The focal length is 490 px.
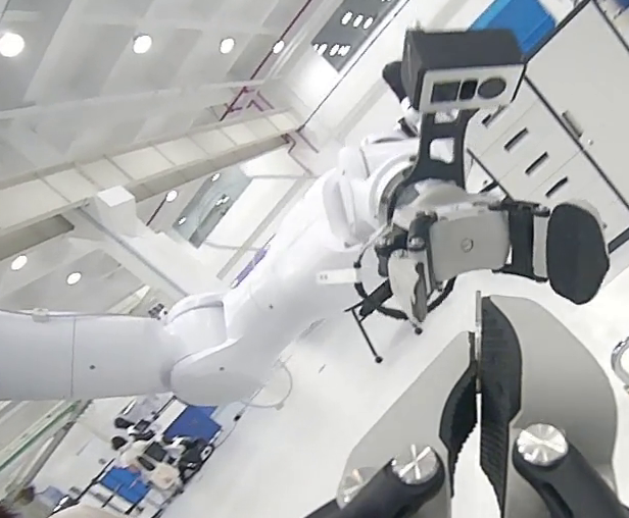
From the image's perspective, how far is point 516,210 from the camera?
286 mm

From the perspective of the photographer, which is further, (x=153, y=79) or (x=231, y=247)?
(x=231, y=247)

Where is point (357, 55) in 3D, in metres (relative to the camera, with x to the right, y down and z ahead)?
(0.548, -2.454, 6.268)

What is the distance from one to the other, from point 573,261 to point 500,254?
0.05 meters

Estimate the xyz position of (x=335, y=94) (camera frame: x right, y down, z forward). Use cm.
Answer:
(28.6, -199.5, 633.0)

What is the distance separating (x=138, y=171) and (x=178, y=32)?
4.686 feet

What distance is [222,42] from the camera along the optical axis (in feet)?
19.91

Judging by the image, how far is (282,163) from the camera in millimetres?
6503

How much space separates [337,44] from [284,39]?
25.35 inches

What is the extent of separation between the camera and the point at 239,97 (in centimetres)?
677.8

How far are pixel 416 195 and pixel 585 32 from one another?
6.388 feet

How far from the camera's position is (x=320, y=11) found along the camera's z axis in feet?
21.18

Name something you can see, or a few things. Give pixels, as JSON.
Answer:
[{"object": "key", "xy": [475, 305]}]

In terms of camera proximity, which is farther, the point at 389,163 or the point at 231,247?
the point at 231,247

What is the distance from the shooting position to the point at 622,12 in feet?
16.85

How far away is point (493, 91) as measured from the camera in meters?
0.29

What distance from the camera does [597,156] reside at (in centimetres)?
193.4
